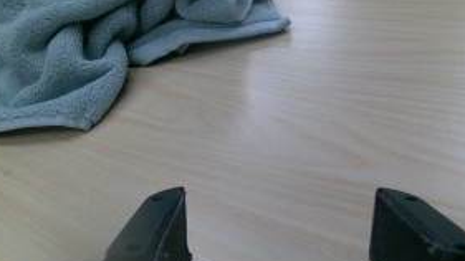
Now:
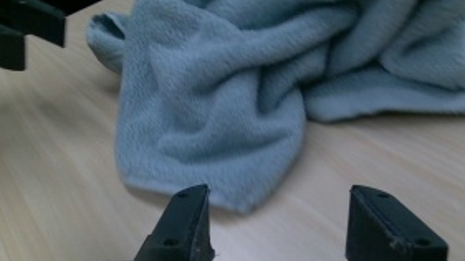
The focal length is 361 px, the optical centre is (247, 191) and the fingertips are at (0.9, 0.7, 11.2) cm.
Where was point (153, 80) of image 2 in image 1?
out of view
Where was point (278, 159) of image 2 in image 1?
[105, 85]
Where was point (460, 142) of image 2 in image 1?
[244, 57]
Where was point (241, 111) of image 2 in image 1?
[67, 53]
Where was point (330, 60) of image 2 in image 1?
[140, 17]
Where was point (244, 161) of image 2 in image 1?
[78, 90]
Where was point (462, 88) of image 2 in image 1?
[236, 21]
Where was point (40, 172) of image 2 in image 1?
out of view
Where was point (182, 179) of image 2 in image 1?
[29, 112]
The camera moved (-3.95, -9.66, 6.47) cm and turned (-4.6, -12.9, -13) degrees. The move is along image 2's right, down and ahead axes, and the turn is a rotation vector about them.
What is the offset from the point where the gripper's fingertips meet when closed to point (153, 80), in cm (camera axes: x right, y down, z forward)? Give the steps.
Same point in image 1: out of view, so can't triangulate
Depth by eye: about 24.4 cm
Right of the camera = (x - centre x) * depth / focal length = (153 - 247) * 24.4 / 361 = -6.4 cm
Down from the camera = (y - centre y) * depth / focal length = (80 - 191) * 24.4 / 361 = -7.5 cm
Offset = (right, down, depth) - fingertips = (-6.4, -7.5, 24.4) - (0.9, 0.7, 11.2) = (-7.3, -8.2, 13.2) cm
Between the fingers? no
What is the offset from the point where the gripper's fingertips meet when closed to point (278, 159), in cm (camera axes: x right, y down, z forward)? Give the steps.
Same point in image 1: (105, 85)
Lens distortion: small
With the camera's turn undone = (105, 85) rotated by (4.6, 12.9, 13) degrees = (219, 40)
Disparity in y = 40 - 159 = -119 px
Pixels from centre = 40 - 191 = -151 px
Depth = (focal length * move down - pixels from centre * move ahead) / disparity = (361 * (-9.66) - (-151) * 6.47) / (-119) = (-3487.26 - (-976.97)) / (-119) = -2510.29 / (-119) = 21.1 cm
Right of the camera = (x - centre x) * depth / focal length = (278 - 247) * 21.1 / 361 = 1.8 cm
Down from the camera = (y - centre y) * depth / focal length = (159 - 191) * 21.1 / 361 = -1.9 cm
Offset = (right, down, depth) - fingertips = (1.8, -1.9, 21.1) - (0.9, 0.7, 11.2) = (0.9, -2.6, 9.9) cm
Between the fingers? no
